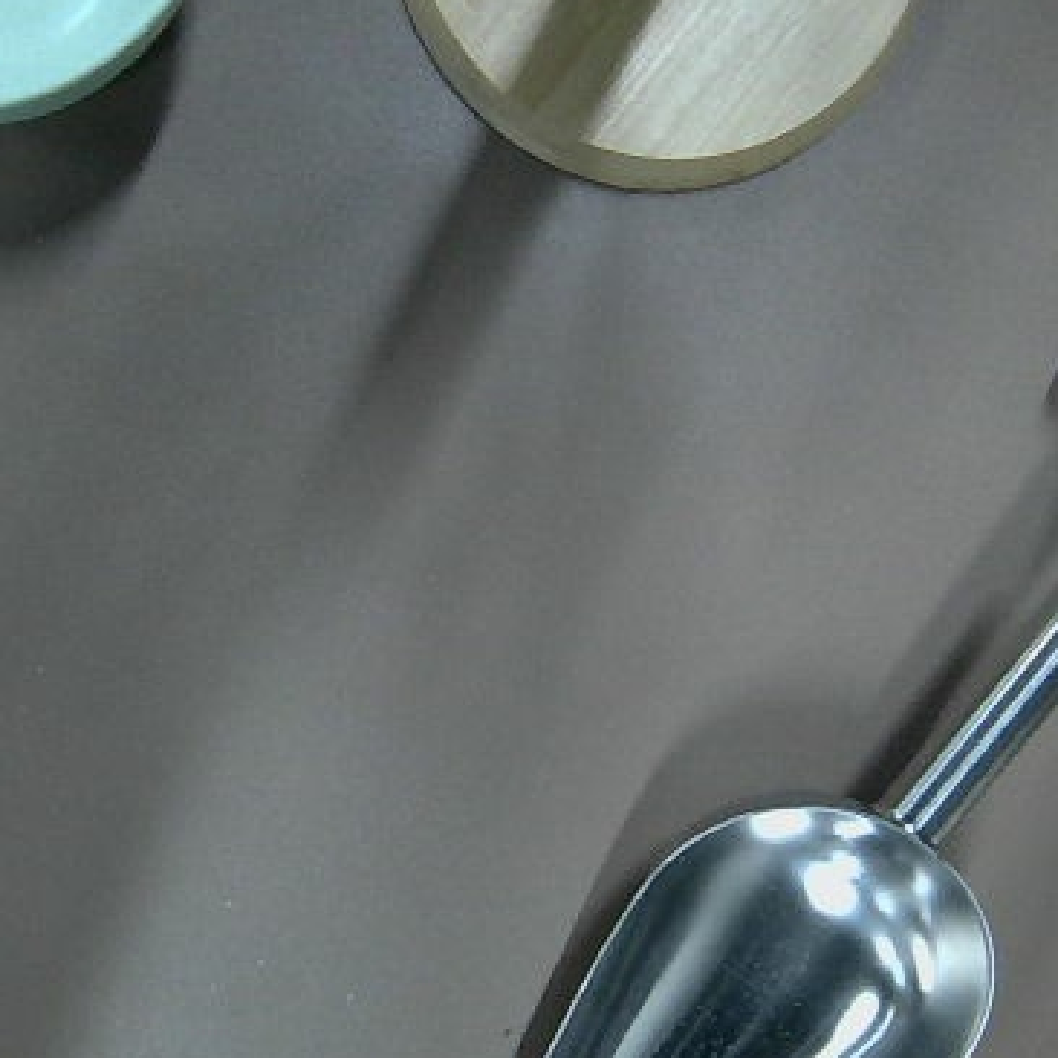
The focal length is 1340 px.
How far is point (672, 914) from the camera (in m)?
0.357
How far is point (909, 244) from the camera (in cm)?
38.0
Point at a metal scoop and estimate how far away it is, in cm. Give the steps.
Location: (784, 992)
Opposite edges: (793, 804), (978, 1033)
Apparent span = sqrt((978 - 793)^2 + (1033 - 804)^2) = 294 px
Actual span ≈ 7.9 cm
Distance = focal length * actual span / apparent span = 1340 * 7.9 / 294 = 36.0 cm
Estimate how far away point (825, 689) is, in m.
0.384
